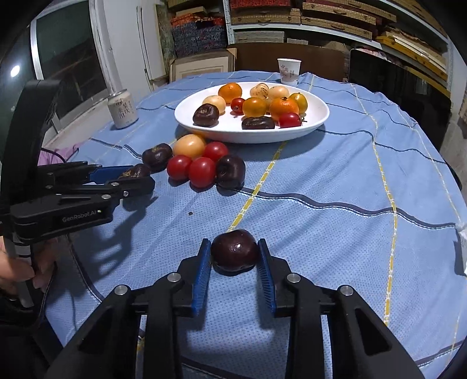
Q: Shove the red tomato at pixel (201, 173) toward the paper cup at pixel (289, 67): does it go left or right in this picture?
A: right
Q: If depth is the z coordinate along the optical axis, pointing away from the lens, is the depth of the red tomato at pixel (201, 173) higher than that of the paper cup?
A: no
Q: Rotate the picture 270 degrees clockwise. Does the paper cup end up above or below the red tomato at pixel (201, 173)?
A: above
